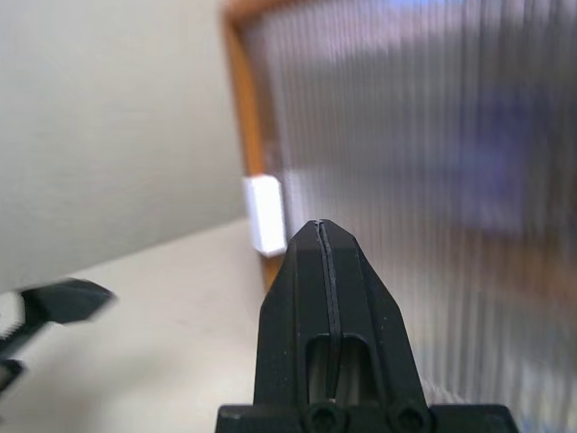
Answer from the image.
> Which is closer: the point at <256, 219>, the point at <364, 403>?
The point at <364, 403>
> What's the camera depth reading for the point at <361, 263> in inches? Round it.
3 inches
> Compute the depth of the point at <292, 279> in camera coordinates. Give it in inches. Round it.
3 inches
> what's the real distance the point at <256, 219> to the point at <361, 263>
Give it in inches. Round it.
9 inches
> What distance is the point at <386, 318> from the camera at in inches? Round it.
3 inches
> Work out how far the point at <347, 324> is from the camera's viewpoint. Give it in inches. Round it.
3 inches
